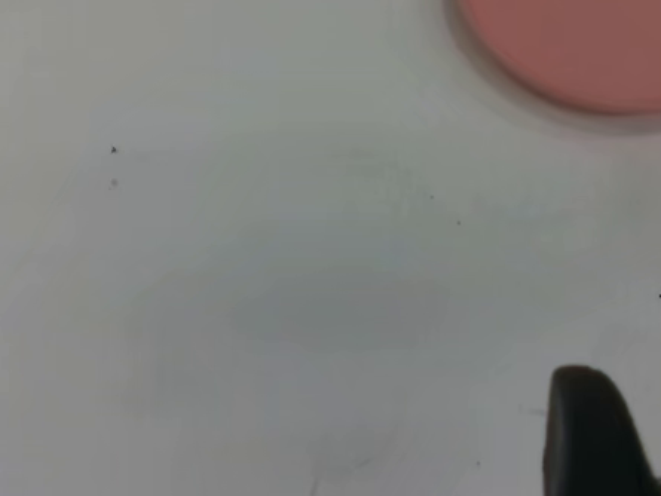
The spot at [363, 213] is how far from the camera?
~45.3cm
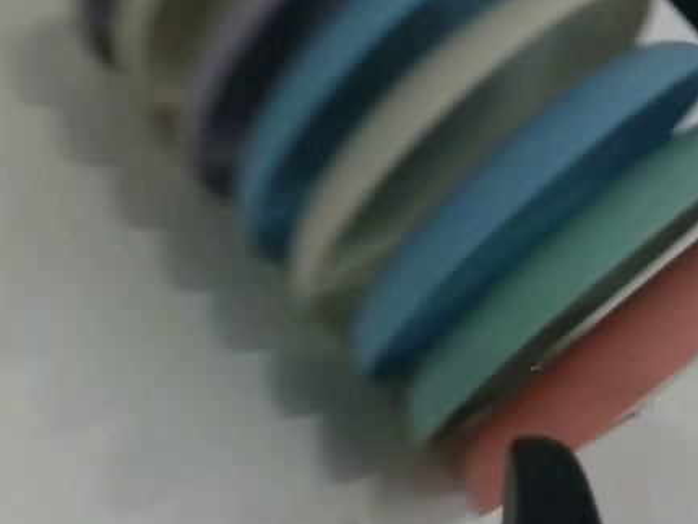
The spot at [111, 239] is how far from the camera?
~46.8cm
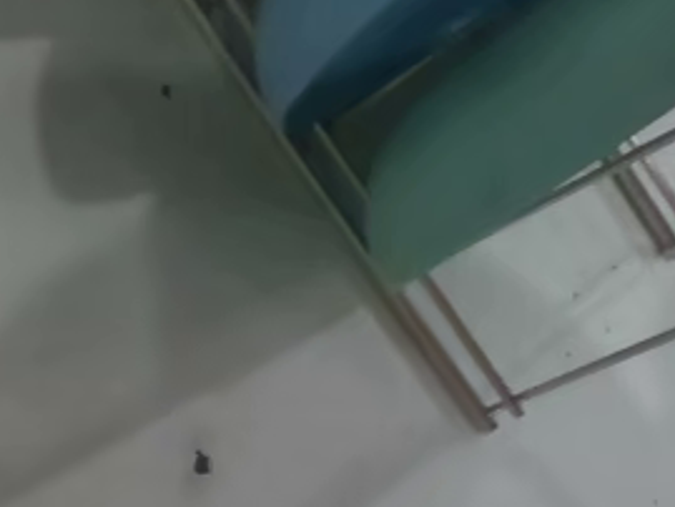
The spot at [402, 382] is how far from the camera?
~33.8cm
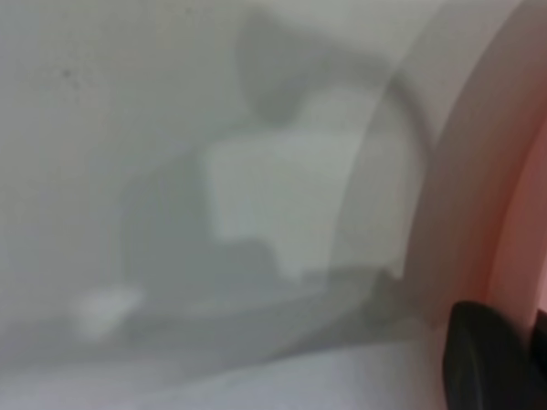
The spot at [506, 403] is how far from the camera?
~8.7cm
